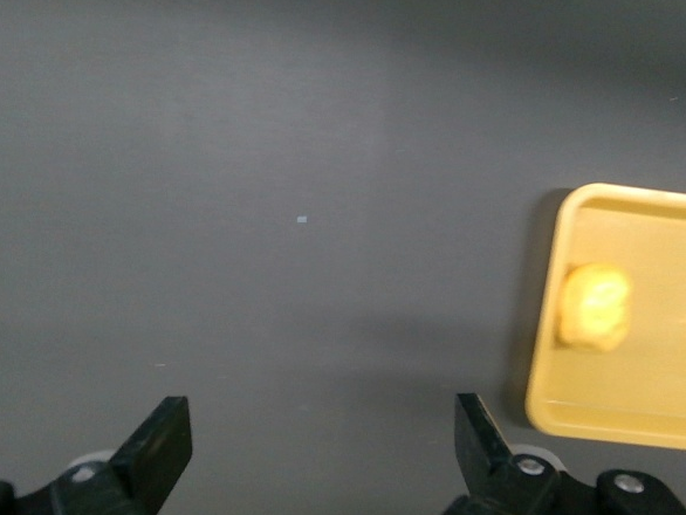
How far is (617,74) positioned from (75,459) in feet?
2.339

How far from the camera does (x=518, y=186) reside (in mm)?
469

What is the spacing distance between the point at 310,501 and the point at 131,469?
45.4 cm

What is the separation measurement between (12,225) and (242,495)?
38.2 centimetres

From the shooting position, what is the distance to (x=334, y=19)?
17.74 inches

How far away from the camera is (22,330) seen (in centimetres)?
49.0

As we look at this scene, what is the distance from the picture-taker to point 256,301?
0.485 m

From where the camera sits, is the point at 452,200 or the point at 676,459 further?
the point at 676,459

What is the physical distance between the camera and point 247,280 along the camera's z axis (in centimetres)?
48.2

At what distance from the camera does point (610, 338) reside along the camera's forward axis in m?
0.436

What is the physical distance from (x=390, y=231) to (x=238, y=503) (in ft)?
1.150

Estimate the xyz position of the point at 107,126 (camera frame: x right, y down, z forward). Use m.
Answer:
(-0.241, -0.133, 0.464)

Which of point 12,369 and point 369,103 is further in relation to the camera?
point 12,369

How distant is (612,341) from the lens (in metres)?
0.438

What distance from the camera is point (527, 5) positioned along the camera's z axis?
1.470 feet

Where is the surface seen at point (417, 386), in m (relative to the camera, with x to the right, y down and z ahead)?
(0.081, 0.141, 0.495)

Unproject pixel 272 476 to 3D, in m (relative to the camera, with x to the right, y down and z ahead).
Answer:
(-0.079, 0.245, 0.509)

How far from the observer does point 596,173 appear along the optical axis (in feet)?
1.531

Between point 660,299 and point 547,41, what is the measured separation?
0.298 m

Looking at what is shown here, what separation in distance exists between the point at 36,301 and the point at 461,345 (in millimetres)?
457
